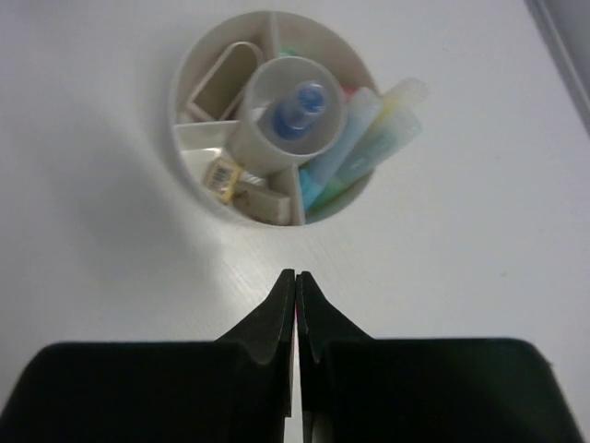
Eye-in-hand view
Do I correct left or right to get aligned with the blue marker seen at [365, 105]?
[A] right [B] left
A

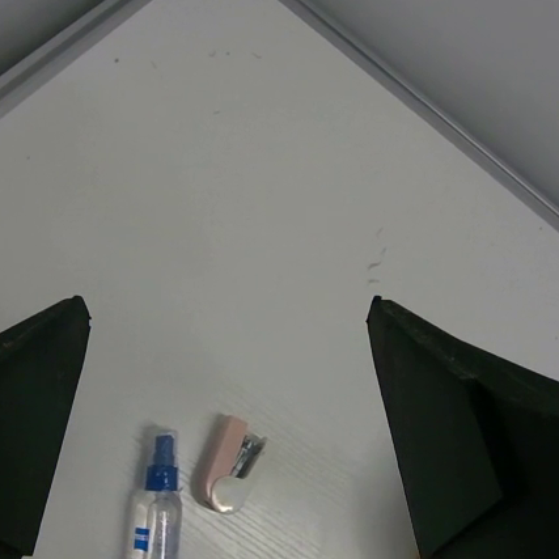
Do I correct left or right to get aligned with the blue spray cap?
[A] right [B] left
B

